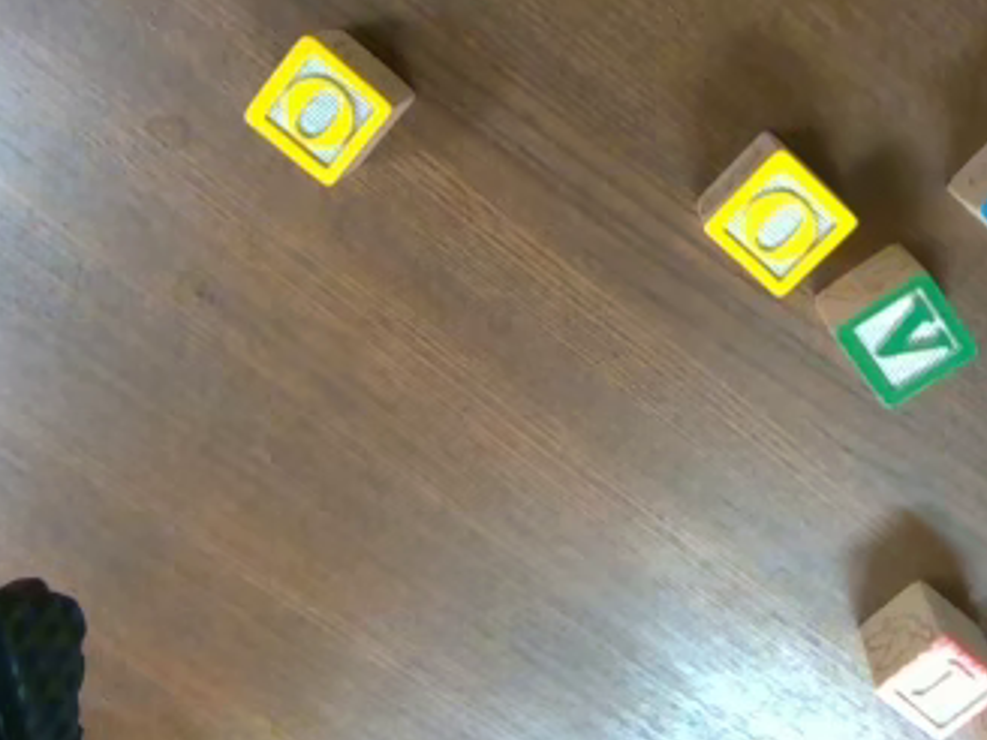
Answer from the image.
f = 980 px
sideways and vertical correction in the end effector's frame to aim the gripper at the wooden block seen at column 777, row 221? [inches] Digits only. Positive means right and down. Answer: [2.3, 1.1]
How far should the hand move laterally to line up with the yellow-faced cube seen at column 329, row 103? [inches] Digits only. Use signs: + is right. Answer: -2.4
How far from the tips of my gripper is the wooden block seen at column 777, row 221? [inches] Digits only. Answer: 7.3
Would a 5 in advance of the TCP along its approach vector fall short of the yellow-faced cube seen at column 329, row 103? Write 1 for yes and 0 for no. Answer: 1
